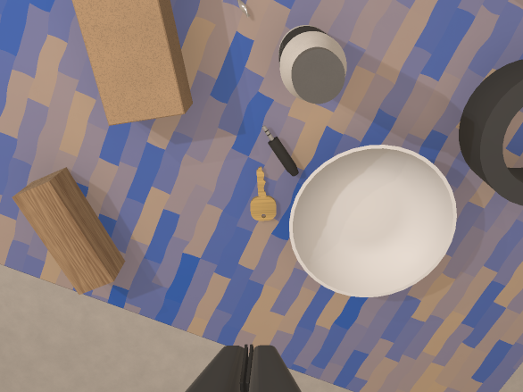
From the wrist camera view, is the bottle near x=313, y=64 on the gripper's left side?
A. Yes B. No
B
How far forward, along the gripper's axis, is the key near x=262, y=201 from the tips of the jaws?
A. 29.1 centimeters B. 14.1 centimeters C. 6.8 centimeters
A
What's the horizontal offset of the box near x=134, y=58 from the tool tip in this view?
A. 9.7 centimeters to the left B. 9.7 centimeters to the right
A
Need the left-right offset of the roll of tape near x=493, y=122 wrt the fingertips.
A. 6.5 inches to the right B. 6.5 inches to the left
A
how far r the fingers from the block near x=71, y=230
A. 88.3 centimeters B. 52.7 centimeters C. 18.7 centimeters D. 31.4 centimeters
D
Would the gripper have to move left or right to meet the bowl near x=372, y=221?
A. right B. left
A
